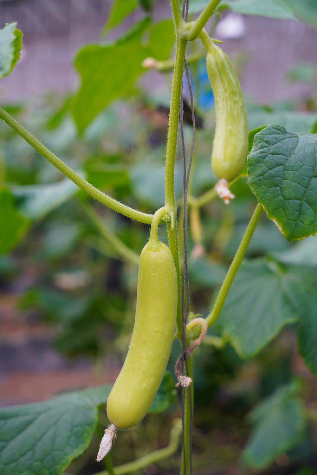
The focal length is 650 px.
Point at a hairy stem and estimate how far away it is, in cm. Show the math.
Position in the image: (231, 271)
Endpoints: (195, 338), (261, 205)
Size in the image = √((261 - 195)² + (338 - 205)²) = 148 px
True size ≈ 11.3 cm
Depth = focal length · true size / size in the image = 650 · 11.3 / 148 = 49.6 cm
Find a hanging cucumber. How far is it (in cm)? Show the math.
Position in the image: (147, 334)
Endpoints: (130, 425), (162, 211)
Size in the image = √((162 - 130)² + (425 - 211)²) = 216 px
True size ≈ 14.1 cm
Depth = focal length · true size / size in the image = 650 · 14.1 / 216 = 42.4 cm
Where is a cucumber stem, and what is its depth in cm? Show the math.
Position in the image: (155, 228)
Endpoints: (152, 250), (162, 206)
Size in the image = √((162 - 152)² + (250 - 206)²) = 45 px
True size ≈ 3.0 cm
Depth = focal length · true size / size in the image = 650 · 3.0 / 45 = 43.3 cm
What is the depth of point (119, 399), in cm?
42.3
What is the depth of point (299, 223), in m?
0.427
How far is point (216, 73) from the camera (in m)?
0.445
